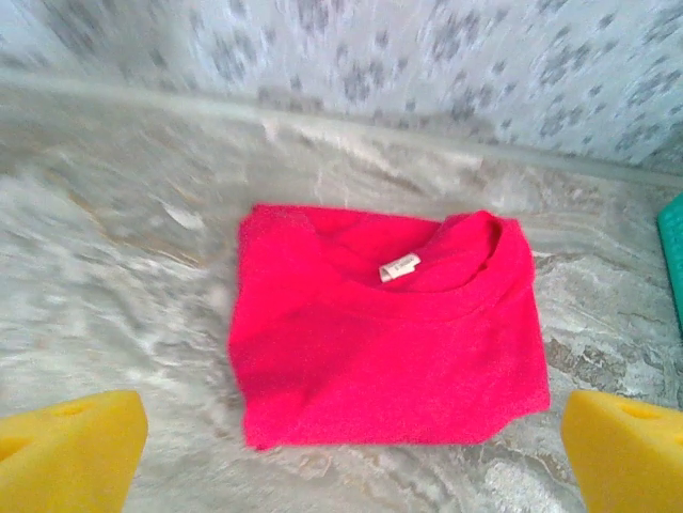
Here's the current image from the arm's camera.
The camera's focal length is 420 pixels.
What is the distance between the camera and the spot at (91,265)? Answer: About 28.3 centimeters from the camera.
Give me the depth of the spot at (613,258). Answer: Somewhere near 44.7 centimeters.
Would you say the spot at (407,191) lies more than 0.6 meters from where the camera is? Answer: nope
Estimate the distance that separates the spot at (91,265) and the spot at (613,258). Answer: The distance is about 48.9 centimeters.
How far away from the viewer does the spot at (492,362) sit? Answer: The spot at (492,362) sits about 30.5 centimeters away.
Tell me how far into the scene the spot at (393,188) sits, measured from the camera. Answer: About 38.9 centimeters from the camera.
